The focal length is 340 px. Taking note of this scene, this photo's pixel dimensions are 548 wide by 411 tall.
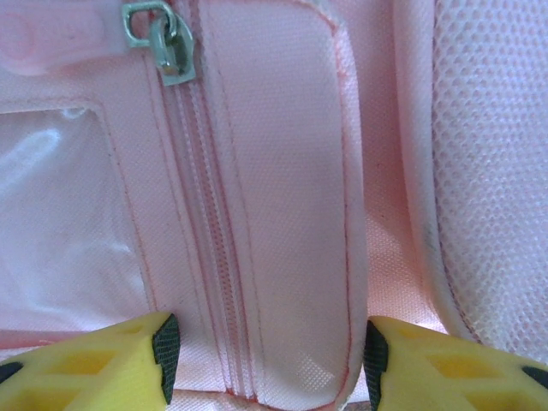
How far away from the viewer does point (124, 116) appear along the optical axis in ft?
0.27

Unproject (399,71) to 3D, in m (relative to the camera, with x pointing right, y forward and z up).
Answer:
(0.028, 0.073, 0.029)

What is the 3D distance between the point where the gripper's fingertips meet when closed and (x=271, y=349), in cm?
0.7

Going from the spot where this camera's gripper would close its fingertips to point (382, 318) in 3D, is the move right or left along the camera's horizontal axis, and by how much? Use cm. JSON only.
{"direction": "right", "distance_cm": 2.7}

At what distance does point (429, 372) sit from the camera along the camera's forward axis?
0.204 feet

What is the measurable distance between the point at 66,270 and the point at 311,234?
0.08 metres

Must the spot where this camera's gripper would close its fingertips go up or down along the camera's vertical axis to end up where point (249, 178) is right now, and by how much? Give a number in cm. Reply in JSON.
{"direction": "up", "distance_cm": 4.1}

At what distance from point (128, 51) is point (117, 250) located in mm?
56

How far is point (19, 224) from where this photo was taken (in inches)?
3.86

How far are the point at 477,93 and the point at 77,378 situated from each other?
9.7cm

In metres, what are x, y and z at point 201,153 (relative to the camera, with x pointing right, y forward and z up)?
(-0.017, 0.083, 0.013)

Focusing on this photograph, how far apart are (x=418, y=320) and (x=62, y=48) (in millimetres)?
118

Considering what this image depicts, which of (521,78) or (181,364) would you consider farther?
(181,364)

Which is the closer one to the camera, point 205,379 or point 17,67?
point 17,67

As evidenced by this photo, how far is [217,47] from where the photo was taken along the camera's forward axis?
75 millimetres

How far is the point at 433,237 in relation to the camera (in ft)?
0.26

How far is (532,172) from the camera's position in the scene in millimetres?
78

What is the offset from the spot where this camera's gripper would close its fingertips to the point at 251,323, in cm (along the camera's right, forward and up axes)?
(-0.7, 0.2, 0.1)

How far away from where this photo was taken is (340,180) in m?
0.08

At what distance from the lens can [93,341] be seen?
74mm

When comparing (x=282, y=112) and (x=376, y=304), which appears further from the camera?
(x=376, y=304)

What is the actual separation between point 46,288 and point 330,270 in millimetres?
88

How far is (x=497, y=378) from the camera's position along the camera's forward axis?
0.06 metres

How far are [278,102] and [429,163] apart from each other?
37 mm

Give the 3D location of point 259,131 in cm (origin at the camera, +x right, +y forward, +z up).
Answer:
(-0.3, 7.9, 1.8)
